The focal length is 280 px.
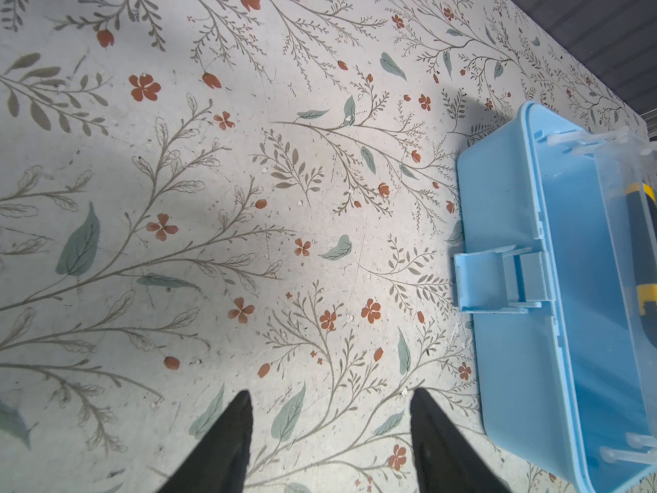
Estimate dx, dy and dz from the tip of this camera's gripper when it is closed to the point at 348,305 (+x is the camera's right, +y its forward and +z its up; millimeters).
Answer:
(14, 104, 11)

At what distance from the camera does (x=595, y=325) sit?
0.28 metres

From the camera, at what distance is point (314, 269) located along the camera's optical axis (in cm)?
19.2

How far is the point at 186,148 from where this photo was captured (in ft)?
0.56

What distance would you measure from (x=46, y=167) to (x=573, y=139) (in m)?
0.39

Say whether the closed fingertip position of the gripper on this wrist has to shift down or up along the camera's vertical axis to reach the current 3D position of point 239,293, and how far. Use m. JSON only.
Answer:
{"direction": "up", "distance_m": 0.024}

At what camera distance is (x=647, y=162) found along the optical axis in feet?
0.87

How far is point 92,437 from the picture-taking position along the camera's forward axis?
12.9 centimetres

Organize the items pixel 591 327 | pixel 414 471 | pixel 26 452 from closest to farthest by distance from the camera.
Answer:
pixel 26 452
pixel 414 471
pixel 591 327

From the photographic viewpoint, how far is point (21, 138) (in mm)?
137

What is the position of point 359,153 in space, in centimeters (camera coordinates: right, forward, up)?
(2.6, 22.7, 7.1)

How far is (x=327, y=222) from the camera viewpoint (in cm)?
20.3

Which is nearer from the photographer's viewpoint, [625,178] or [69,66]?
[69,66]

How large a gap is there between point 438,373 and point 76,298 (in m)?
0.24

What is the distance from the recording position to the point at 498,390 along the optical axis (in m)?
0.22

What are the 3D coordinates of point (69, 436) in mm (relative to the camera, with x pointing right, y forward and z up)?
(-117, 126, -80)

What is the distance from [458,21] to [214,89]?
0.31 meters

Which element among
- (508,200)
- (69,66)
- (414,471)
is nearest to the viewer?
(69,66)

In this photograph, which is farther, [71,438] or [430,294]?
[430,294]

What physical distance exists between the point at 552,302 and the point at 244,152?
227 millimetres

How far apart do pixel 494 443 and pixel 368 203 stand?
0.22 meters

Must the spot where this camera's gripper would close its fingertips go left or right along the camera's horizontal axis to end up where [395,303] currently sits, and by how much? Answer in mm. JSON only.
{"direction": "right", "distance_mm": 52}

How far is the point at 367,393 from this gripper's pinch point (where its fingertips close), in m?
0.11

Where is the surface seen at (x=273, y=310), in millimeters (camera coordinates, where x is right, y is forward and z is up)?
(-35, 175, -38)

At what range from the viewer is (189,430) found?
14.6 cm

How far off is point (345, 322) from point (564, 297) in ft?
0.88

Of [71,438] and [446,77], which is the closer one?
[71,438]
